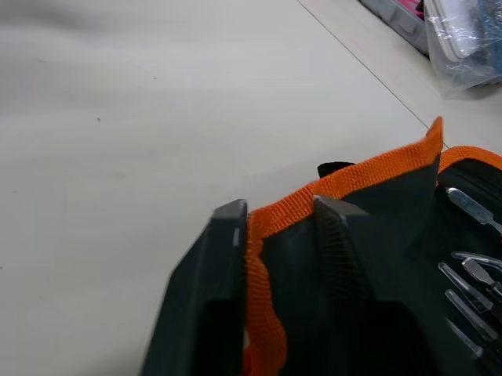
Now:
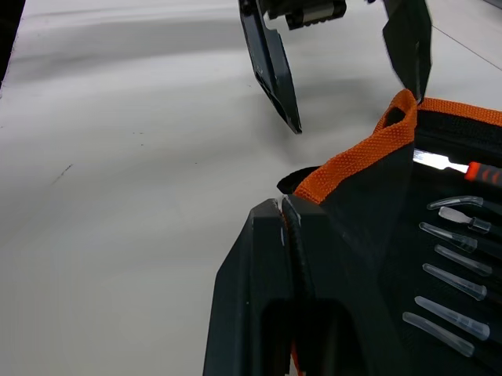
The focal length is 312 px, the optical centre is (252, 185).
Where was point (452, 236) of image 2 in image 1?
moved
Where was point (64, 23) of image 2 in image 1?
out of view
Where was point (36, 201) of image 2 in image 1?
out of view
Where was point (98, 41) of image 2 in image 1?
out of view
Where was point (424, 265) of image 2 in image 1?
moved
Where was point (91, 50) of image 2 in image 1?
out of view
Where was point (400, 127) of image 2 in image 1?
moved
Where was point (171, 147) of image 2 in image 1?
out of view
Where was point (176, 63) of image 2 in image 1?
out of view
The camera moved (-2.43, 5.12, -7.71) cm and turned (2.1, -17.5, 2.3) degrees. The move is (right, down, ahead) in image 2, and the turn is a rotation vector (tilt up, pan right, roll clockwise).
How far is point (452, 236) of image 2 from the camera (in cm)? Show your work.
In image 1: it moved, so can't triangulate
Depth by eye ~ 14.7 cm
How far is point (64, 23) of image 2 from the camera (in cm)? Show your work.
In image 1: out of view, so can't triangulate
Depth by eye ~ 27.8 cm
